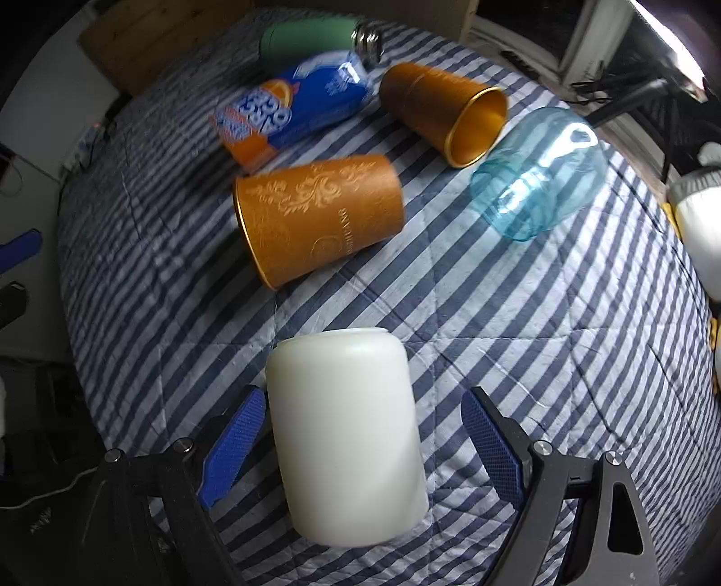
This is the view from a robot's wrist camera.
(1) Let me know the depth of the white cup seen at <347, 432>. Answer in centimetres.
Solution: 10.5 cm.
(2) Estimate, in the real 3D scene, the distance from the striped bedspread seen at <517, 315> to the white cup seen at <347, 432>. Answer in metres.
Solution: 0.138 m or so.
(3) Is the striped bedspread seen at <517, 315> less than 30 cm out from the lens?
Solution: Yes.
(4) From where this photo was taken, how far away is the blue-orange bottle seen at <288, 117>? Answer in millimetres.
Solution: The camera is 165 mm from the blue-orange bottle seen at <288, 117>.
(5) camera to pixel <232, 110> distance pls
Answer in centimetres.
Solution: Its depth is about 15.1 cm.
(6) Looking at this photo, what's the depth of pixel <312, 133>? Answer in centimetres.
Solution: Around 20.8 cm.
